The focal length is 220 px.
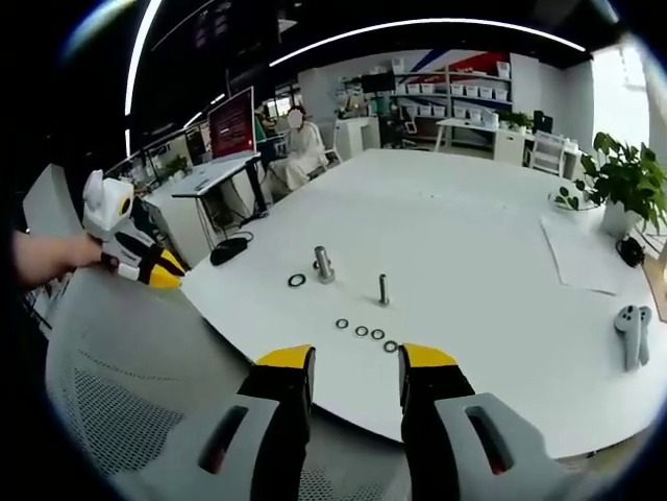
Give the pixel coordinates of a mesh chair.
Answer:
(114,397)

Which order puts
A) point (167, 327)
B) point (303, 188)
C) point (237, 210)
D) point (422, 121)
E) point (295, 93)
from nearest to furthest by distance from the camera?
point (167, 327), point (303, 188), point (237, 210), point (422, 121), point (295, 93)

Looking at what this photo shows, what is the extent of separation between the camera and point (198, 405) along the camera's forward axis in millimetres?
211

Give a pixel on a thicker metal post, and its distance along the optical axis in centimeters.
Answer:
(323,264), 37.4 centimeters

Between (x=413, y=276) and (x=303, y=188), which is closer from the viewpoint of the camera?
(x=413, y=276)

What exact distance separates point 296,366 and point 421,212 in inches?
20.68

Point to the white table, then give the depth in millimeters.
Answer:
(469, 240), 419 millimeters

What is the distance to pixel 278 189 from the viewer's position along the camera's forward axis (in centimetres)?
256.8

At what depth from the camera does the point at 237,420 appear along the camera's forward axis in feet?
0.153

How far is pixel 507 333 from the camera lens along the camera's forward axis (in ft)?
0.787

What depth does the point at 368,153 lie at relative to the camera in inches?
44.33

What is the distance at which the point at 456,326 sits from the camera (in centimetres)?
27.4

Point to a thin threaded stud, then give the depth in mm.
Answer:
[384, 290], 312 mm

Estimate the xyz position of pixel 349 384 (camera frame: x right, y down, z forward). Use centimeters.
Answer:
(0.4, 16.9, 23.7)

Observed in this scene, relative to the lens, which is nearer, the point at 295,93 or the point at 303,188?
the point at 303,188

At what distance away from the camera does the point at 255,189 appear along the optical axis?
35.01 inches

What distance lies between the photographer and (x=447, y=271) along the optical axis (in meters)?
0.362

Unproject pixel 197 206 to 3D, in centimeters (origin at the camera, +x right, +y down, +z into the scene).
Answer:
(-146.7, -42.4, 177.5)

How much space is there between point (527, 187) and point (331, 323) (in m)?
0.838

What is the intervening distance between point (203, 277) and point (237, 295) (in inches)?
6.04

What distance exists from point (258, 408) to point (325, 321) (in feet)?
0.904
